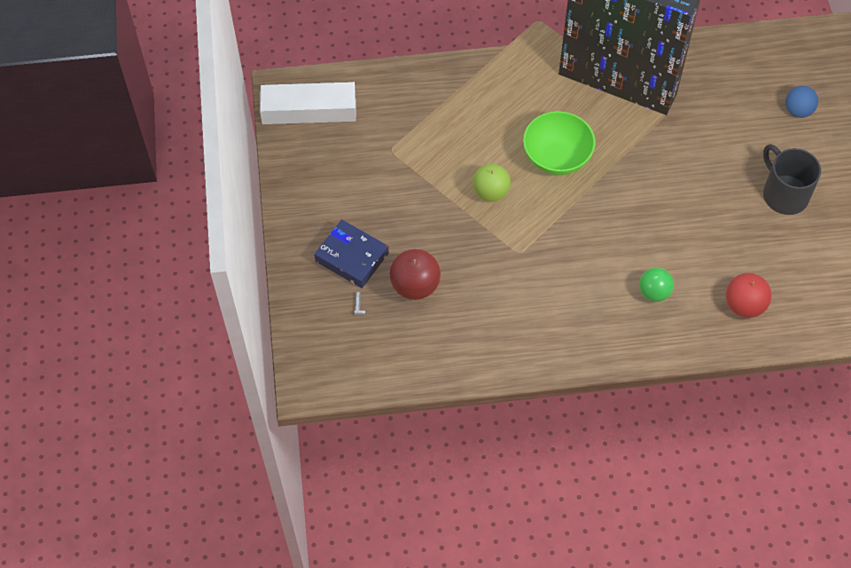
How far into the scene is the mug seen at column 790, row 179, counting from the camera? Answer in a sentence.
I'd say 253 cm.
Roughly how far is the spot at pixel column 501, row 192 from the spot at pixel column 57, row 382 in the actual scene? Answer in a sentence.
I get 140 cm.
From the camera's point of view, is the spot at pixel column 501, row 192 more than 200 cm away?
yes
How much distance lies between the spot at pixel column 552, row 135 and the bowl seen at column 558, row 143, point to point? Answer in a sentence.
It comes to 2 cm.
